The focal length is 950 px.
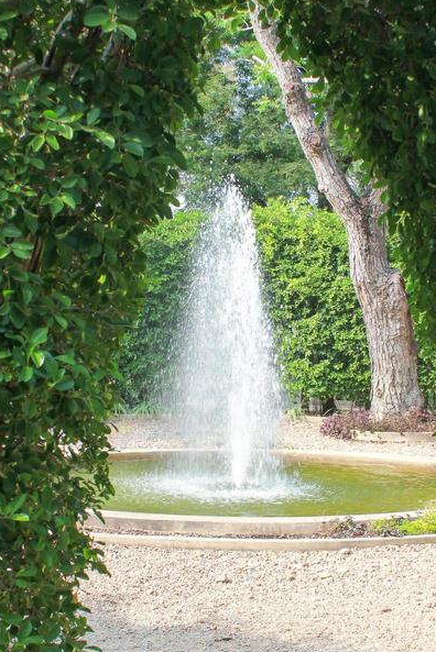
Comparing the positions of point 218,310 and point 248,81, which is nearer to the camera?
point 218,310

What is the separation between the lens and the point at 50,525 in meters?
2.69

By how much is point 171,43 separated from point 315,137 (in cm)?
1135

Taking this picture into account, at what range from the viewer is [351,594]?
254 inches

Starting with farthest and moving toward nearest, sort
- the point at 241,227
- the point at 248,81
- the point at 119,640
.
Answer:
the point at 248,81
the point at 241,227
the point at 119,640

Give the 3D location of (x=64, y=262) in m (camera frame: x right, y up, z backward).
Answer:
(-0.43, 0.18, -2.72)

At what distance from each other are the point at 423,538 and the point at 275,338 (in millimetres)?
8727

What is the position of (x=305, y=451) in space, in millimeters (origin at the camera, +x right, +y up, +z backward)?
(1129, -1619, -12169)

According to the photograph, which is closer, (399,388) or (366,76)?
(366,76)

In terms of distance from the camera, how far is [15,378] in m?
2.49

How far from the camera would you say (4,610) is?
2.49 meters

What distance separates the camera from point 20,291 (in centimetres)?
247

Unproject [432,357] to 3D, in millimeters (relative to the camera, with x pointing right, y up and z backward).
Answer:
(822, -123, -3622)

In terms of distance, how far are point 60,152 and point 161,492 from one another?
7640 mm

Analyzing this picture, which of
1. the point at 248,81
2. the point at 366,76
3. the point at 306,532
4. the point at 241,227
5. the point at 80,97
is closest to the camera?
the point at 80,97

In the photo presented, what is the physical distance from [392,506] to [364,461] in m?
2.57

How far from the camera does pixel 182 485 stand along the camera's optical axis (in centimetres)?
1027

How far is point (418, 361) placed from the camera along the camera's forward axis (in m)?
15.2

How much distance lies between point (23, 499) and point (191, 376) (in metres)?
13.5

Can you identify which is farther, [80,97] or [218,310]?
[218,310]

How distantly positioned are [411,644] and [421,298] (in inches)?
119

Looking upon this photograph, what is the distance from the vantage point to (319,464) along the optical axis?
454 inches

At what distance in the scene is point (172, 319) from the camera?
16.8m
